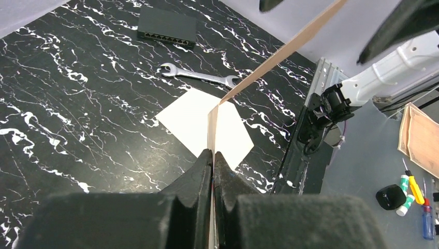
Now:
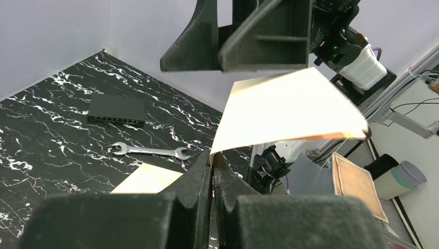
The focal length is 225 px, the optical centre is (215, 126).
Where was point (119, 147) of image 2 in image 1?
[168, 68]
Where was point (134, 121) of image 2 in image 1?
[184, 41]
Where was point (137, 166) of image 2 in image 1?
[185, 90]
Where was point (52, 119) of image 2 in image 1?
[103, 32]
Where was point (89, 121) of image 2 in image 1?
[138, 37]
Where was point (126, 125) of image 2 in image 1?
[175, 45]
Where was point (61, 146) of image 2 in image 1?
[113, 61]
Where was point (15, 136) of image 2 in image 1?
[71, 47]
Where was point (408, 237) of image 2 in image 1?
out of view
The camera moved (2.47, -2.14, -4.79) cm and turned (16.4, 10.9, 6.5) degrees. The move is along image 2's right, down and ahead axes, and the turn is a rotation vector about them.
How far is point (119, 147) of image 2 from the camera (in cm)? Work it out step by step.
Match in image 1: (168, 68)
Lens distortion: small
Corrected for the turn = (168, 68) rotated by (-16.4, -10.9, -6.5) degrees = (120, 141)
Parallax in y = 141 - 147 = -6 px, too small to triangulate
Depth by eye ≈ 62.1 cm
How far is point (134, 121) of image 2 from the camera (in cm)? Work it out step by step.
Match in image 1: (184, 41)
Lens distortion: small
Corrected for the turn = (184, 41) rotated by (-16.4, -10.9, -6.5) degrees = (136, 113)
Parallax in y = 113 - 121 = -8 px, too small to triangulate
Depth by eye ≈ 68.9 cm
